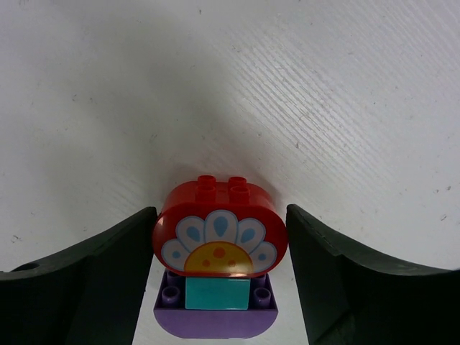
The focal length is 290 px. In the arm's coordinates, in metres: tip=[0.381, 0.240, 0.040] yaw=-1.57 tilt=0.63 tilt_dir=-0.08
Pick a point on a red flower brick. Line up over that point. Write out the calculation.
Red flower brick: at (219, 226)
Going straight down, the gripper lands at: (221, 211)
Gap right in the image ~ -0.001 m
Gap up in the image ~ 0.001 m
Image right, in the arm's axes = (cos(yaw), sin(yaw)) = (cos(-1.57), sin(-1.57)) = (0.001, -1.000)
Image up, in the arm's axes = (-sin(yaw), cos(yaw)) = (1.000, 0.001)
Move = gap right * image right + gap up * image up = -0.001 * (0.001, -1.000) + 0.001 * (1.000, 0.001) = (0.001, 0.001) m
Target = tip + move = (0.381, 0.240) + (0.001, 0.001) = (0.382, 0.241) m
Length of the move = sqrt(0.001**2 + 0.001**2) = 0.001 m
Lined up before moving (within 0.02 m)? 0.001 < 0.02, so yes
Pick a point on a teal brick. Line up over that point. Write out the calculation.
Teal brick: at (217, 293)
Going straight down, the gripper lands at: (221, 211)
Gap right in the image ~ -0.003 m
Gap up in the image ~ -0.036 m
Image right, in the arm's axes = (cos(yaw), sin(yaw)) = (cos(-1.57), sin(-1.57)) = (0.001, -1.000)
Image up, in the arm's axes = (-sin(yaw), cos(yaw)) = (1.000, 0.001)
Move = gap right * image right + gap up * image up = -0.003 * (0.001, -1.000) + (-0.036) * (1.000, 0.001) = (-0.036, 0.003) m
Target = tip + move = (0.381, 0.240) + (-0.036, 0.003) = (0.345, 0.243) m
Length of the move = sqrt((-0.036)**2 + 0.003**2) = 0.036 m
Lined up before moving (within 0.02 m)? 0.036 >= 0.02, so no
